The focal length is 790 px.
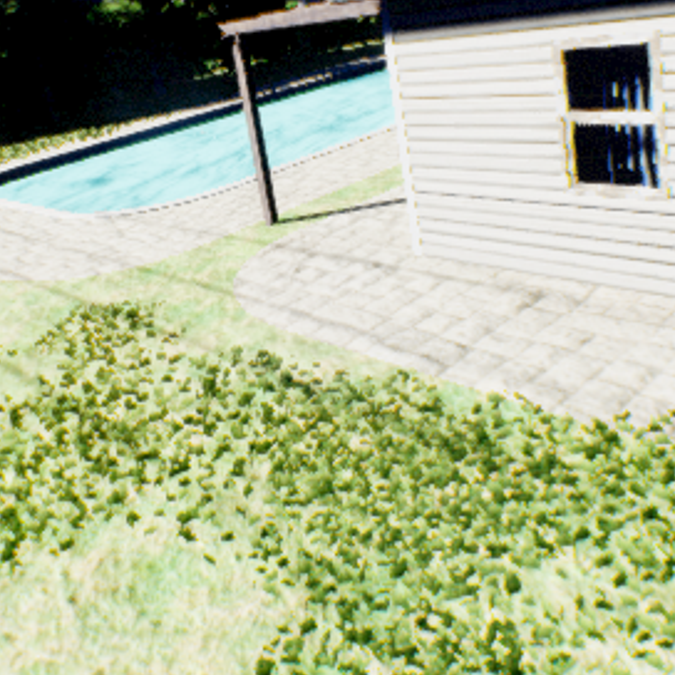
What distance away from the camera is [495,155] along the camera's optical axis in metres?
8.84

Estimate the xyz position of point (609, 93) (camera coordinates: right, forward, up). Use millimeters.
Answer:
(2676, 8051, 2485)

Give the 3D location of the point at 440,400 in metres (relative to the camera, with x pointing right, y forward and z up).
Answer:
(0.81, 7.01, -0.46)

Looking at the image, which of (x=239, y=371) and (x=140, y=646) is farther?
(x=239, y=371)

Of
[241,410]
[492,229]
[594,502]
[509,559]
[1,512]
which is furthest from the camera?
[492,229]

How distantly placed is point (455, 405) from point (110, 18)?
31.2 metres

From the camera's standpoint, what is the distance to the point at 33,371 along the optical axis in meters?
8.65

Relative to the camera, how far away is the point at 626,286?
27.9ft

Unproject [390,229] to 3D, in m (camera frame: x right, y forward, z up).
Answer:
(0.72, 11.38, 1.59)

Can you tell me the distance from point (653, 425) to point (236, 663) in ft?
11.1

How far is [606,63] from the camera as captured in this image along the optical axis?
7926mm

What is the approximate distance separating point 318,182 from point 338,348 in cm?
704

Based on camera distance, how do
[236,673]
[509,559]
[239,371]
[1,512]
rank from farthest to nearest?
[239,371] > [1,512] > [509,559] > [236,673]

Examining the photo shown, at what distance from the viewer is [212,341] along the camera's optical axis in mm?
8742

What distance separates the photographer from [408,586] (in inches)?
201

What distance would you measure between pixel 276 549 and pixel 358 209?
7818 mm

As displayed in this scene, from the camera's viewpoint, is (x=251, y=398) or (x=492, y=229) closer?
(x=251, y=398)

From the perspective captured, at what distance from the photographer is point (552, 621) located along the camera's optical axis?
484cm

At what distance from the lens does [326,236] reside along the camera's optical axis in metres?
11.5

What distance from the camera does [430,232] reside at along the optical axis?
9959 millimetres

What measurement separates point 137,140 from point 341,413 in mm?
19882

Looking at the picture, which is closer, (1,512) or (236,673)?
(236,673)

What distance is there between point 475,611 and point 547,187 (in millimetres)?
5019
